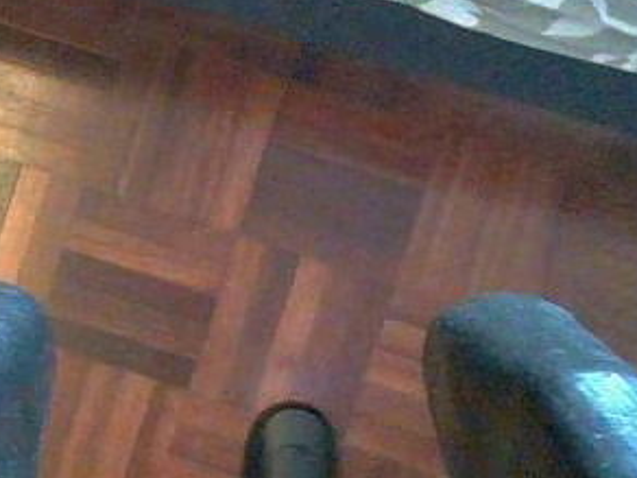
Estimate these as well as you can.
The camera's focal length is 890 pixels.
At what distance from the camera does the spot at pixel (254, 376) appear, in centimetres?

Close to 67.2 centimetres.

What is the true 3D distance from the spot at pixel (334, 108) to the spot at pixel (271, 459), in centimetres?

approx 27.2 centimetres

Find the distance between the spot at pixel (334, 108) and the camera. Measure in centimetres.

The camera is 69.5 centimetres from the spot at pixel (334, 108).

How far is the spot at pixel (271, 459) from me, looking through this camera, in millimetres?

Roughly 628 millimetres.

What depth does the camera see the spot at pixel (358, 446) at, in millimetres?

The depth is 680 millimetres.

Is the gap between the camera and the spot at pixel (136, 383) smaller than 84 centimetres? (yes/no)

yes

